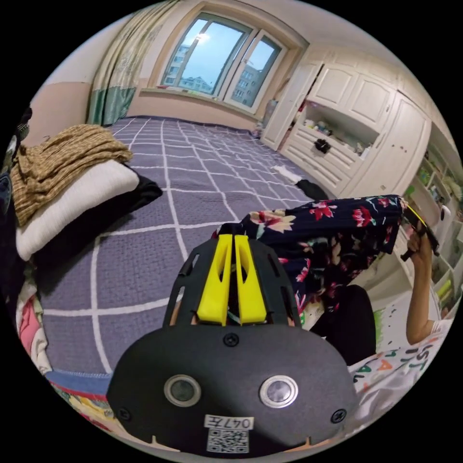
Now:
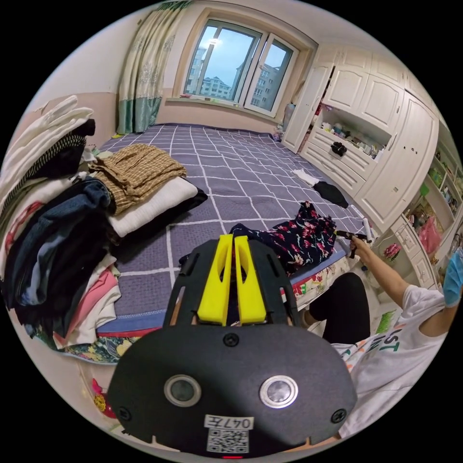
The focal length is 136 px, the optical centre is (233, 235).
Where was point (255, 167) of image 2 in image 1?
[231, 160]
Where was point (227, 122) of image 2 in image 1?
[204, 116]
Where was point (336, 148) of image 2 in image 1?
[320, 145]
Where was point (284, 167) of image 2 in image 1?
[264, 162]
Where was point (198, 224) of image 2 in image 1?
[141, 233]
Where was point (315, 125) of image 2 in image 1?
[297, 121]
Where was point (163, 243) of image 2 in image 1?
[87, 267]
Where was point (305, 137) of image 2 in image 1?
[286, 134]
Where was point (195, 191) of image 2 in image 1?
[133, 181]
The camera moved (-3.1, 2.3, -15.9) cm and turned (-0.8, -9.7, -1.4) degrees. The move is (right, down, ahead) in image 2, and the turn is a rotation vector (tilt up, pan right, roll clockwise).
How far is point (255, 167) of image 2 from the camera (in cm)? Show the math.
Same point in image 1: (231, 160)
Lens distortion: too large to triangulate
Estimated depth: about 91.5 cm
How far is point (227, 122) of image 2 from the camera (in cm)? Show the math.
Same point in image 1: (204, 116)
Lens distortion: too large to triangulate
Estimated depth: about 143.7 cm
